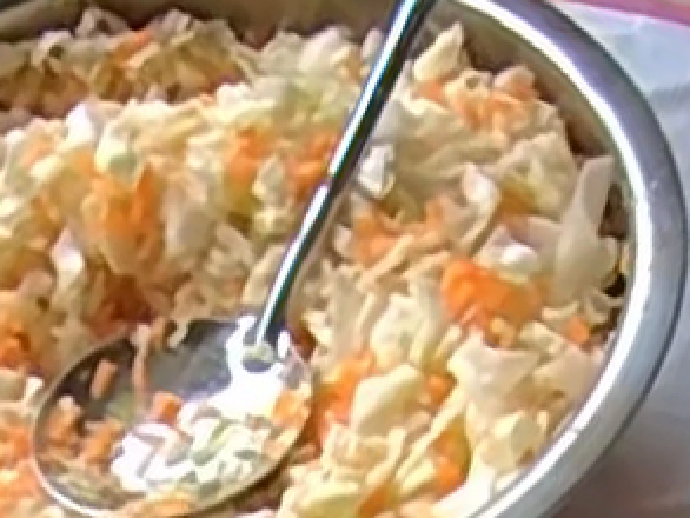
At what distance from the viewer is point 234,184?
33.6 centimetres

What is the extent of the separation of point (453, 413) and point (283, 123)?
7.4 cm

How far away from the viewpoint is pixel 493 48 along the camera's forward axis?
0.367 metres

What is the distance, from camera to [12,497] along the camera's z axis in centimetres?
31.0

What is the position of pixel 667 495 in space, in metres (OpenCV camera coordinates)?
(0.069, 0.050, 0.357)

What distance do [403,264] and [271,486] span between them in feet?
0.165

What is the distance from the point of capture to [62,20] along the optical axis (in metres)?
0.385

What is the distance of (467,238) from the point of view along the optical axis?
0.327 m

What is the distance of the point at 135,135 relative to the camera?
35.8 cm

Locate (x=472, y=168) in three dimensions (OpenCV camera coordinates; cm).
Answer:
(2.5, -1.8, 33.4)

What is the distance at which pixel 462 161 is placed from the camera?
13.34 inches

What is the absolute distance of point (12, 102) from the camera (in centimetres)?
38.4

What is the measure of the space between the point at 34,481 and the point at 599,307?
0.367 feet

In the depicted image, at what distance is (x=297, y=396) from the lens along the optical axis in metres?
0.316

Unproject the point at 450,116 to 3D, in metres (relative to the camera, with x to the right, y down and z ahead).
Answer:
(0.022, -0.030, 0.349)
